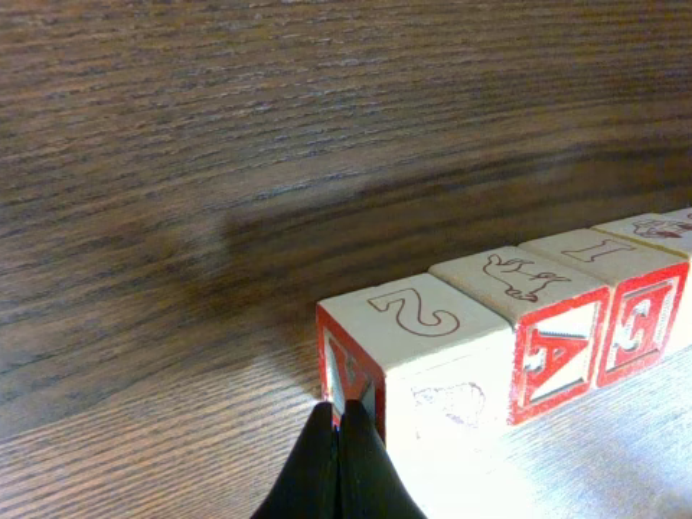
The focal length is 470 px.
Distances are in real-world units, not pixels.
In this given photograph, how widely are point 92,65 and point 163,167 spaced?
19 millimetres

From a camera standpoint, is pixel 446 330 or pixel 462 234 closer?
pixel 446 330

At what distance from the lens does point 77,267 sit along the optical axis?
82mm

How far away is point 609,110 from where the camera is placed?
13.1 cm

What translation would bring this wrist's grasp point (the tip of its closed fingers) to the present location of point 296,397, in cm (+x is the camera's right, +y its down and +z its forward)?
(-1.0, -0.1, 1.7)

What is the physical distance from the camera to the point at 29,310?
3.16 inches

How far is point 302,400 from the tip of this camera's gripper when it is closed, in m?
0.021

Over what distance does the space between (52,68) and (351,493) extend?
3.04 inches

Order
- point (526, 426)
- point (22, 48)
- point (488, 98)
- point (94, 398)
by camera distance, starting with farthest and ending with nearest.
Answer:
1. point (526, 426)
2. point (488, 98)
3. point (94, 398)
4. point (22, 48)

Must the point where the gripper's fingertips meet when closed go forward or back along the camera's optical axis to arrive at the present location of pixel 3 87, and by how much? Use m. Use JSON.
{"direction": "back", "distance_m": 0.026}

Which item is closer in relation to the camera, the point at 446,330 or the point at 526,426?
the point at 446,330

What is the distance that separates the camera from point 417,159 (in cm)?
10.7

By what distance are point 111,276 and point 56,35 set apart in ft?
0.131

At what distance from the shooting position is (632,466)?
215 millimetres

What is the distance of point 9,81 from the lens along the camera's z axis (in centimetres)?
6.9

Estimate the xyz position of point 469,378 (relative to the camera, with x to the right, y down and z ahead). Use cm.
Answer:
(2.4, 2.3, 9.0)

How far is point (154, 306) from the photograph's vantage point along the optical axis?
9.0 centimetres

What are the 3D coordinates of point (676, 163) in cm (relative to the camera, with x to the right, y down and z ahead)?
(11.0, -3.2, 15.4)

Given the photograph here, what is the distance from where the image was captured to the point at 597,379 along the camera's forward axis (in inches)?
4.45

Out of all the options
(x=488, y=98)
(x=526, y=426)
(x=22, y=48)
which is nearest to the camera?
(x=22, y=48)

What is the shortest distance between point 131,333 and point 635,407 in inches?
7.94

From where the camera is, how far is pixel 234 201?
0.297ft

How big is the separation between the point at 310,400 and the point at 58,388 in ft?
0.179

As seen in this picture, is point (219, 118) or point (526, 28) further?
point (526, 28)

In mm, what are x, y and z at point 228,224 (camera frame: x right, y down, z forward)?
(-23, -7, 92)

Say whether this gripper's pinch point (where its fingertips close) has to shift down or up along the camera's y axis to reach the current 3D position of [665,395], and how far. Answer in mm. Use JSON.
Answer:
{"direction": "down", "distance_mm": 27}

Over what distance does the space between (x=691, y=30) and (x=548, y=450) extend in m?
0.147
